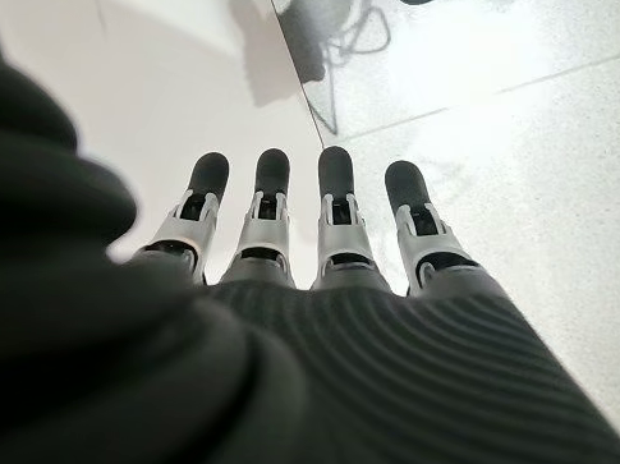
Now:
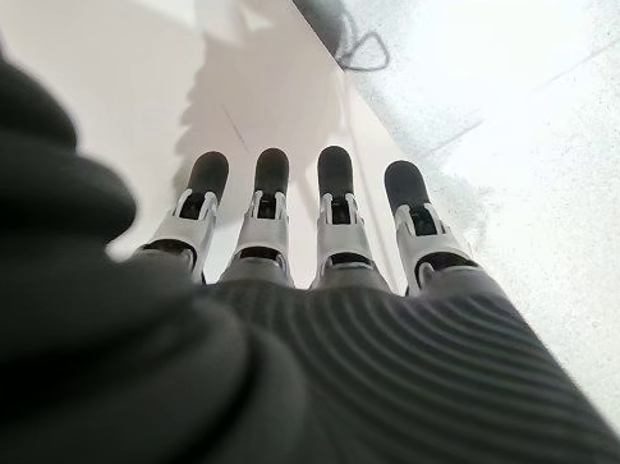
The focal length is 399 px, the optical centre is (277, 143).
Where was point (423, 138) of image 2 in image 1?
[348, 128]
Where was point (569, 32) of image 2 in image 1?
[492, 66]
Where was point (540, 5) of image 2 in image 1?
[475, 35]
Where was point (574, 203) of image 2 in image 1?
[456, 216]
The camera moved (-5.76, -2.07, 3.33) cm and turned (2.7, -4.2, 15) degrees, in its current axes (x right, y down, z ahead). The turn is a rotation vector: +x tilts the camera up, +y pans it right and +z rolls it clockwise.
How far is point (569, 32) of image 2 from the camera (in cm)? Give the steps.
In image 1: (492, 66)
Lens distortion: too large to triangulate
Estimated depth ≈ 49.7 cm
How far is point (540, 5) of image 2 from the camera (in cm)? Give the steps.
In image 1: (475, 35)
Lens distortion: too large to triangulate
Estimated depth ≈ 50.0 cm
